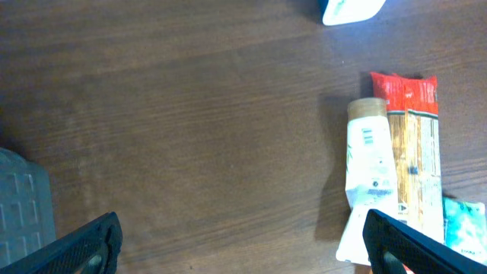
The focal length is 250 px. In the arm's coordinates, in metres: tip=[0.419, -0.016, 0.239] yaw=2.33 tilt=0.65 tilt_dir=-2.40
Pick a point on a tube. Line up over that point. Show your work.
Tube: at (369, 163)
Spot straight below the gripper: (240, 196)
Gap right in the image ≈ 0.164 m
Gap up in the image ≈ 0.044 m
Image right, in the arm's axes = (cos(yaw), sin(yaw)) = (cos(2.33), sin(2.33)) = (-0.688, 0.725)
Image up, in the arm's axes = (-sin(yaw), cos(yaw)) = (-0.725, -0.688)
Move = gap right * image right + gap up * image up = 0.164 * (-0.688, 0.725) + 0.044 * (-0.725, -0.688) = (-0.145, 0.089) m
New position = tip + move = (0.419, -0.016) + (-0.145, 0.089) = (0.274, 0.073) m
Length of the move = sqrt((-0.145)^2 + 0.089^2) = 0.170 m
Lined up before moving (within 0.02 m)? 0.170 >= 0.02, so no
